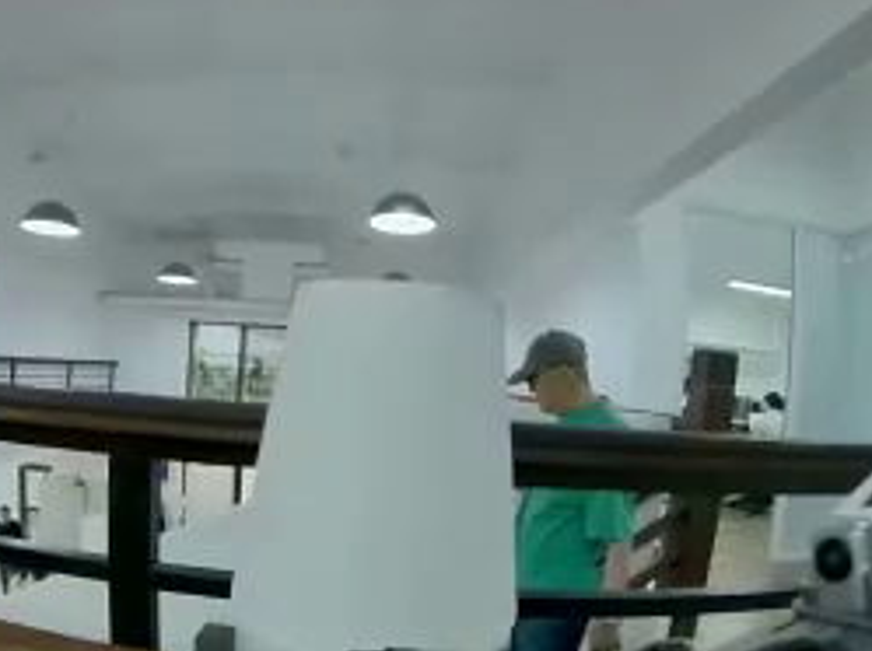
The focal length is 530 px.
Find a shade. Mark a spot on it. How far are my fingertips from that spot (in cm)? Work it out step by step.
Where the fingertips would meet: at (429, 638), depth ≈ 11.0 cm
Shade: at (379, 523), depth ≈ 23.7 cm
Forward = object depth - fingertip depth = 23.7 - 11.0 = 12.7 cm
Right of the fingertips ≈ -1.4 cm
Down from the fingertips ≈ 0.5 cm
Straight-line distance = sqrt(forward^2 + right^2 + down^2) = sqrt(12.7^2 + (-1.4)^2 + 0.5^2) = 12.8 cm
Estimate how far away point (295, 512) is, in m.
0.246
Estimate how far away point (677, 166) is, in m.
2.229
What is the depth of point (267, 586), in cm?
24.6
